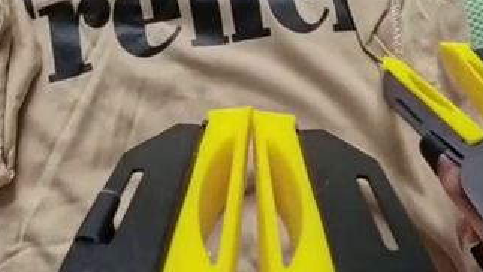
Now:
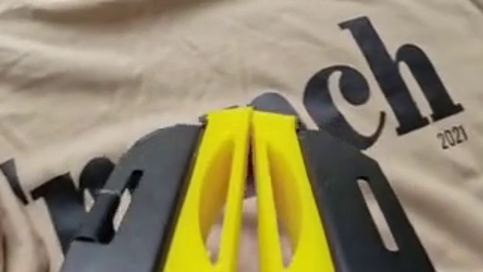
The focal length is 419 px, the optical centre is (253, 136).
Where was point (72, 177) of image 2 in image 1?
[72, 3]
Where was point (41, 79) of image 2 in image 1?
out of view
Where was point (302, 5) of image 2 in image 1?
out of view
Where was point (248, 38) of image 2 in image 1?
out of view
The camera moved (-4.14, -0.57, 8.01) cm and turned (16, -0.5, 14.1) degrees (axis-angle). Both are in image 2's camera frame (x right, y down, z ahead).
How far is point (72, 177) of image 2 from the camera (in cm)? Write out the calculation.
Match in image 1: (72, 3)
Lens distortion: too large to triangulate
Depth ≈ 25.2 cm
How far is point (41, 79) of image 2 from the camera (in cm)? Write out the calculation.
Match in image 1: out of view, so can't triangulate
Depth ≈ 26.8 cm
